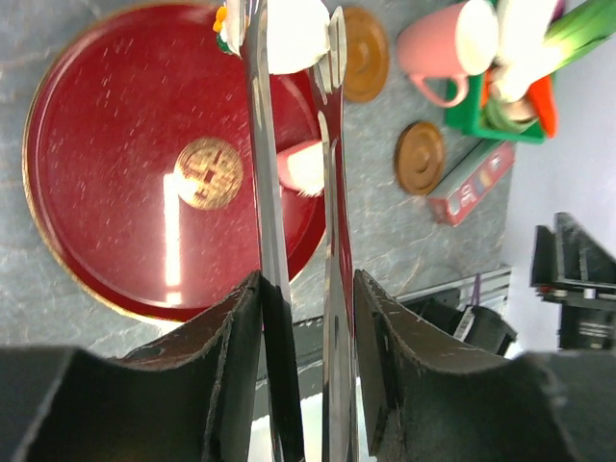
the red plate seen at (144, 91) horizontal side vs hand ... left
